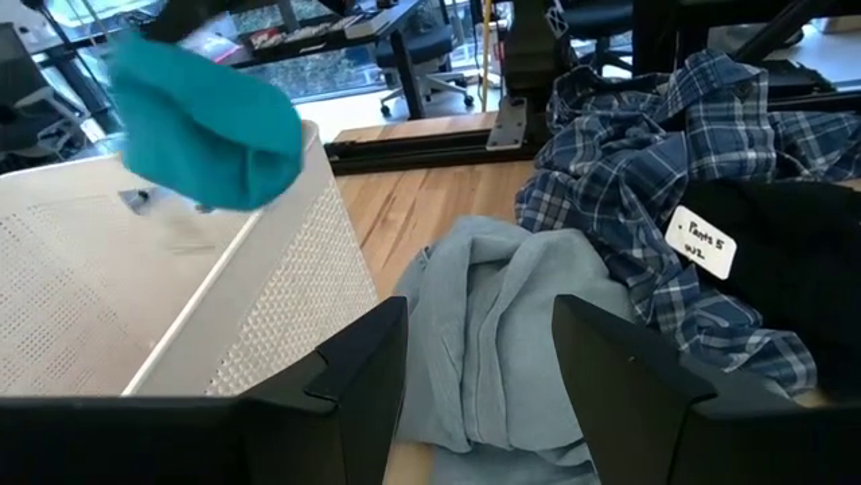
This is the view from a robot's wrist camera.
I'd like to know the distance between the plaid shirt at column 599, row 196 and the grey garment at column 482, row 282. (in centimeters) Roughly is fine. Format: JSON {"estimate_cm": 10}
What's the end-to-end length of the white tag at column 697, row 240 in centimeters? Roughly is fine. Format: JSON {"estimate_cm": 5}
